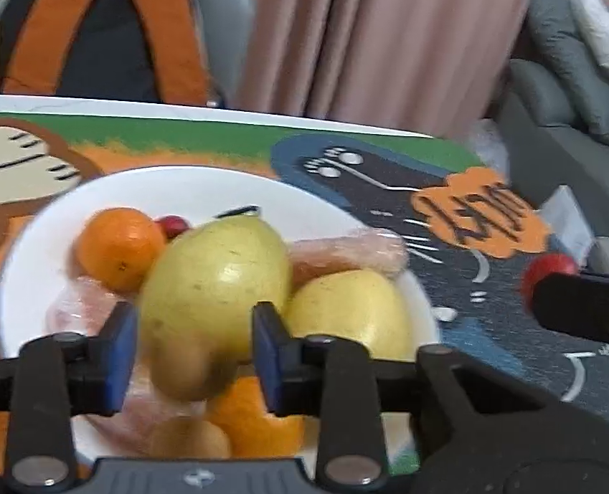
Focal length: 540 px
### Please tell me the depth of the point at (386, 21) as seen from the camera. (in meters)
1.58

### am i right that the point at (541, 44) is further from camera than the point at (587, 168)
Write 1 for yes and 0 for no.
1

### What's the distance from my viewpoint to the point at (448, 87) in meters?
1.88

### What depth would a depth sensor at the camera report for the point at (133, 202) in meters?
0.28

### Depth of the point at (430, 15) from the viewer in meters?
1.64

